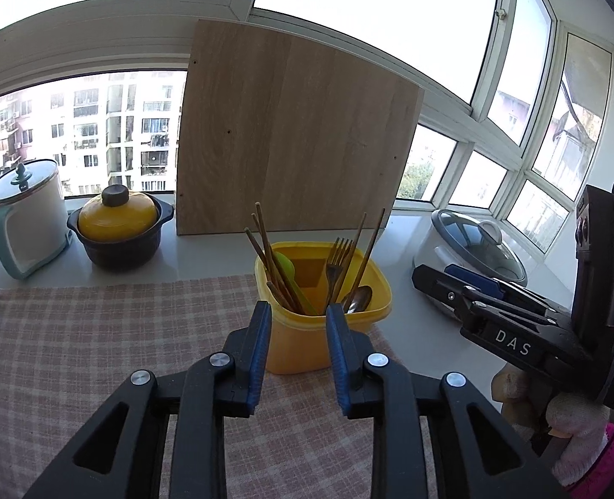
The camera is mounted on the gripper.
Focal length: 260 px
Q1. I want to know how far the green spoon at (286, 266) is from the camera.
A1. The scene depth at the green spoon at (286, 266) is 30.1 centimeters.

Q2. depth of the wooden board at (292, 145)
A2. Relative to the camera, the wooden board at (292, 145) sits at a depth of 48.6 centimeters.

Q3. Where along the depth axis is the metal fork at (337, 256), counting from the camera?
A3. In camera coordinates, the metal fork at (337, 256) has a depth of 33.4 centimeters.

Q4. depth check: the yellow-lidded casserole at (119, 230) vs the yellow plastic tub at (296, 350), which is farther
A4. As for the yellow-lidded casserole at (119, 230) and the yellow plastic tub at (296, 350), the farther away is the yellow-lidded casserole.

